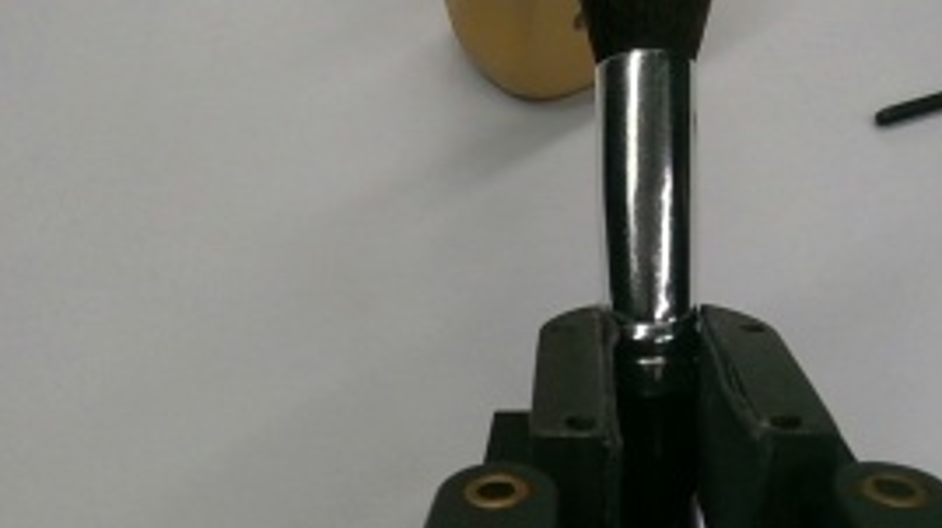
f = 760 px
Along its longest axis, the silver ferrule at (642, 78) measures 4 centimeters.
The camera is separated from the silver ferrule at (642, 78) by 9 centimeters.
